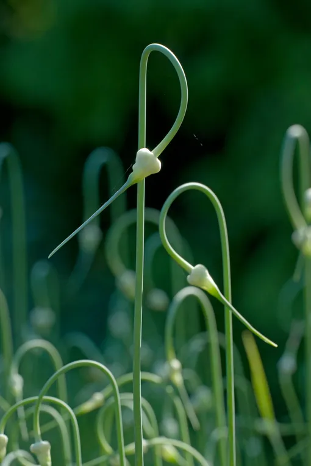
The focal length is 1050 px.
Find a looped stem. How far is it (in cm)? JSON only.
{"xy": [213, 353], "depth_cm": 91.2}
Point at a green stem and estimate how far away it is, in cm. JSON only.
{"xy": [227, 297], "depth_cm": 77.9}
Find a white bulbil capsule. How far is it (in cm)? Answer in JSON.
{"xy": [144, 165], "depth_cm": 69.1}
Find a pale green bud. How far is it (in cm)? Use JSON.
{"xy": [203, 280], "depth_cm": 71.5}
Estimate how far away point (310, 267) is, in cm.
104.4
